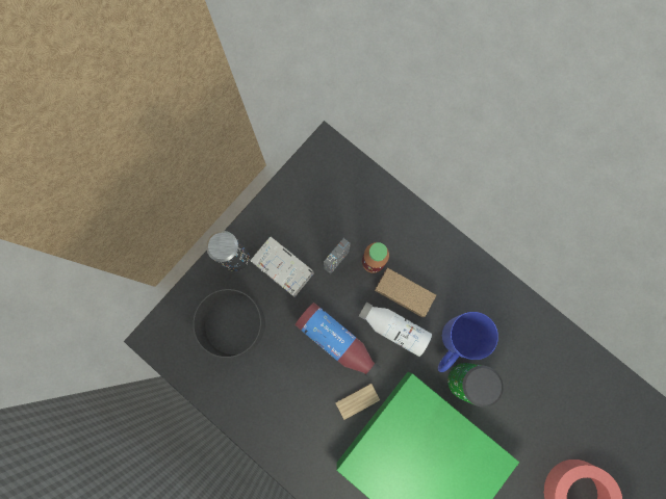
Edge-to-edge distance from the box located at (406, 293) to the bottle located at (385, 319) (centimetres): 2.0
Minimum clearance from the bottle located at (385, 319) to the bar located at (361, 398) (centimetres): 8.6
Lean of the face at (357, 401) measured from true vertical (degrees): 90
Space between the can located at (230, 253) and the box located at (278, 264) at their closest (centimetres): 0.9
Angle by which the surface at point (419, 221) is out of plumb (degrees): 90
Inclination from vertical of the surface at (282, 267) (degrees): 90
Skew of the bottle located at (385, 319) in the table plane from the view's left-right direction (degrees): 30
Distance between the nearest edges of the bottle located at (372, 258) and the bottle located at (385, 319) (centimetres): 5.8
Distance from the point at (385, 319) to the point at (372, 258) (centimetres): 12.3
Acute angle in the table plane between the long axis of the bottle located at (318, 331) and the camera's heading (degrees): 51
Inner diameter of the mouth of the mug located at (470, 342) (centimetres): 7.8
